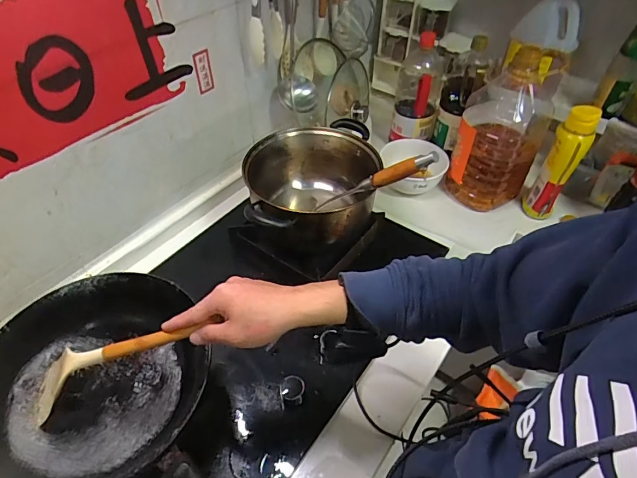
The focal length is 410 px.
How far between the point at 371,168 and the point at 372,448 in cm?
48.0

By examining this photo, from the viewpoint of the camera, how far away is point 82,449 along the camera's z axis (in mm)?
517

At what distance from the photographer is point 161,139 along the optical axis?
754mm

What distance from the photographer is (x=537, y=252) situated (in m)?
0.399

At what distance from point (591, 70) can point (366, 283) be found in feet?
2.945

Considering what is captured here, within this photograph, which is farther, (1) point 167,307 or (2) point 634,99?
(2) point 634,99

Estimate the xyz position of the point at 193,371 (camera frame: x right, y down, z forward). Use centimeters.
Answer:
(-19.0, 20.1, 61.8)

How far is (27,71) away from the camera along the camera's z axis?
53.6cm

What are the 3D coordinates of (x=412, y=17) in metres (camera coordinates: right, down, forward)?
(0.258, -0.607, 1.114)

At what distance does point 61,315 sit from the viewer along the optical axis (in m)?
0.592

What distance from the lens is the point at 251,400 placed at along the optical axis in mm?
630

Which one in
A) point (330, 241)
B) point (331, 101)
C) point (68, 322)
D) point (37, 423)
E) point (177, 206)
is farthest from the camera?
point (331, 101)

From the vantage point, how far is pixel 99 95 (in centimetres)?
62.6

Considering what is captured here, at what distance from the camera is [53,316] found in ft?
1.932

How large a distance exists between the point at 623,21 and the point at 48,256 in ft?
4.075

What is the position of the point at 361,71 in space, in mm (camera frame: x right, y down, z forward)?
(112, -431, 1045)

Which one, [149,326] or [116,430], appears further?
[149,326]

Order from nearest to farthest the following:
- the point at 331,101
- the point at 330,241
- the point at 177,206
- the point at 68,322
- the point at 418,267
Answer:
the point at 418,267 → the point at 68,322 → the point at 330,241 → the point at 177,206 → the point at 331,101

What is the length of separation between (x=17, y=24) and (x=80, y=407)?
0.503 m

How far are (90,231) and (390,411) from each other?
1.941ft

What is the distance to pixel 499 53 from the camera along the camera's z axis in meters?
1.108

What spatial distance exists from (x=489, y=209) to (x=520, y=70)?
30.3 centimetres
